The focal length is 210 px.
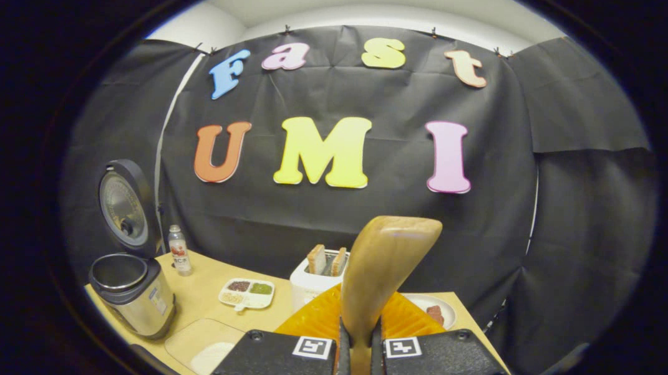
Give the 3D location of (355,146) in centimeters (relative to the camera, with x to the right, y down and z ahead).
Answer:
(7.5, -17.3, 71.2)

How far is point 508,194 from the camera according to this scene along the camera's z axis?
1.829 feet

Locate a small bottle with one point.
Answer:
(176, 258)

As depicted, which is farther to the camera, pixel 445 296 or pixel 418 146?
pixel 418 146

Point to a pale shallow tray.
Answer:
(201, 346)

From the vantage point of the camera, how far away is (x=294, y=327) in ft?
0.250

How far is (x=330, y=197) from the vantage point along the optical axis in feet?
2.303

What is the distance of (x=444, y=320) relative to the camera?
0.332m

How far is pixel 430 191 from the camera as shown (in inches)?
24.80

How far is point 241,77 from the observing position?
76.0 centimetres

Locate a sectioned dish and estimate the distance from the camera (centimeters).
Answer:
(246, 293), 46.2 centimeters

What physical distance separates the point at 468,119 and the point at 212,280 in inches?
45.12

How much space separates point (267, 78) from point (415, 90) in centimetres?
67.0

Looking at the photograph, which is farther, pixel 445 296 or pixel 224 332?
pixel 445 296

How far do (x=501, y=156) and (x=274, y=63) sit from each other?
1.127 m

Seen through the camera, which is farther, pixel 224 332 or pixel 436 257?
pixel 436 257

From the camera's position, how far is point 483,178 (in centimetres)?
59.0

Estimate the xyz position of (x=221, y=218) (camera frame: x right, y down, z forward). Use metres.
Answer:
(-0.479, 0.137, 0.739)

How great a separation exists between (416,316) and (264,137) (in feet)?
2.670

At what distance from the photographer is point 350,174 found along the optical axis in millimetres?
702
